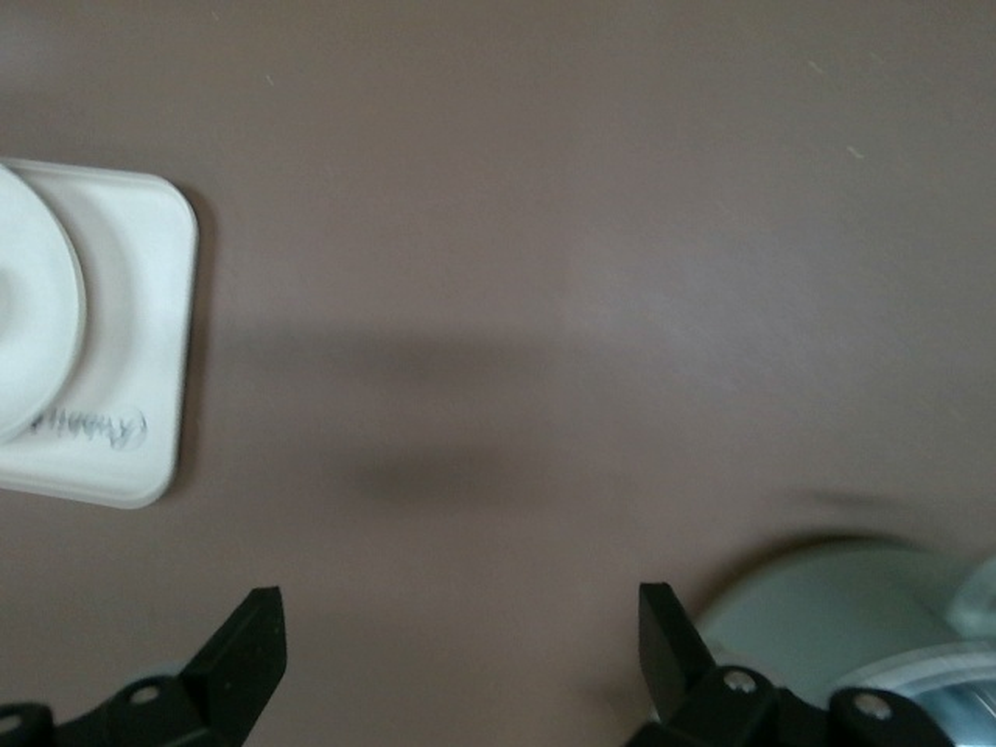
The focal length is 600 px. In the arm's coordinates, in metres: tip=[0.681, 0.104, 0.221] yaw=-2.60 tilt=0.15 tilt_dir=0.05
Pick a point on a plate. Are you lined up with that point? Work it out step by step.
Plate: at (42, 299)
Where the gripper would land: (527, 452)
Error right in the image ≈ -0.336 m
Error up in the image ≈ 0.104 m
Image right, in the arm's axes = (cos(yaw), sin(yaw)) = (cos(-2.60), sin(-2.60)) = (-0.857, -0.516)
Image up, in the arm's axes = (-sin(yaw), cos(yaw)) = (0.516, -0.857)
Move = error right × image right + error up × image up = -0.336 × (-0.857, -0.516) + 0.104 × (0.516, -0.857) = (0.342, 0.084) m
New position = tip + move = (0.681, 0.104) + (0.342, 0.084) = (1.023, 0.188) m
Length of the move = √(0.342² + 0.084²) = 0.352 m
Lined up (within 0.02 m)? 0.352 ≥ 0.02, so no
